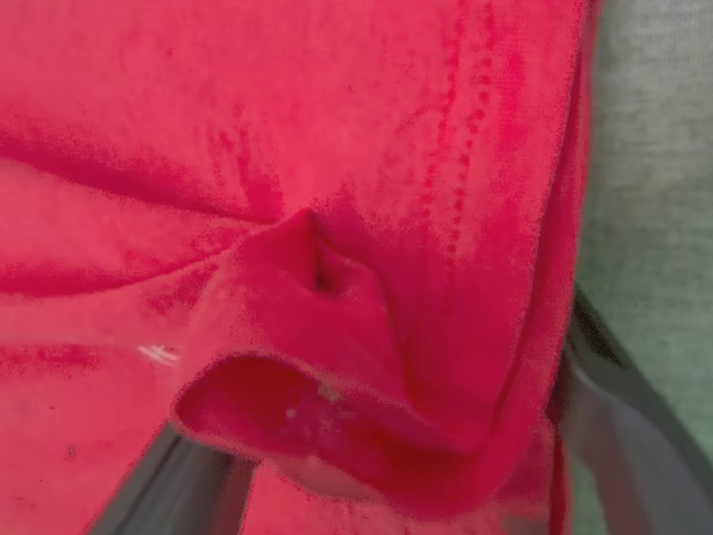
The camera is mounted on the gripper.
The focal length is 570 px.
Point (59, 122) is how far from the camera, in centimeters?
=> about 12.8 cm
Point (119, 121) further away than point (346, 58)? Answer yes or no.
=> yes
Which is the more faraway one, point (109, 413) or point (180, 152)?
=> point (109, 413)
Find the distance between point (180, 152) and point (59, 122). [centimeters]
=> about 3.3 cm
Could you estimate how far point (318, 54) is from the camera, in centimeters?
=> about 9.8 cm
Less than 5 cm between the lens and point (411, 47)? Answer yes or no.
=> no
